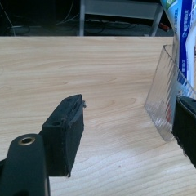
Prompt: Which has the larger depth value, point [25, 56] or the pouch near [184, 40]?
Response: Point [25, 56].

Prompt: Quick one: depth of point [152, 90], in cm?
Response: Approximately 27.7 cm.

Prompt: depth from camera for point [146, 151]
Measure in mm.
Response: Approximately 251 mm.

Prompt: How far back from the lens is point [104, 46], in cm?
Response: Approximately 44.3 cm.

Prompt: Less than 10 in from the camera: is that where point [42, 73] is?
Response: No.

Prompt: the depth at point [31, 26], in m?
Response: Approximately 1.742 m.

